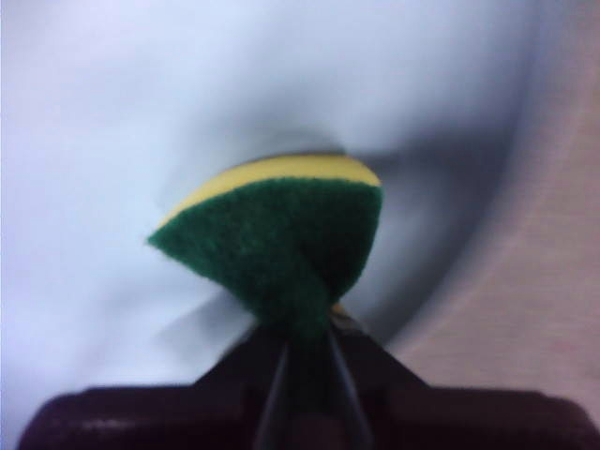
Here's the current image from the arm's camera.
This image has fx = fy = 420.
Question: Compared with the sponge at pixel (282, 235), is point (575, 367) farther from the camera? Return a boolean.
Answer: true

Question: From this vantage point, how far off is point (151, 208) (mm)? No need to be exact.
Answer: 169 millimetres

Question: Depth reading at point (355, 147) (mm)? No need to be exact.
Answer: 173 millimetres

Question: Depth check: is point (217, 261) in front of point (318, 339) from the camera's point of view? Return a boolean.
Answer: false

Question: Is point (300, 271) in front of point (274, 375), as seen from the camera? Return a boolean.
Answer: false

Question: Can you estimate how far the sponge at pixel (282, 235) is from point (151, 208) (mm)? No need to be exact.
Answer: 63 millimetres

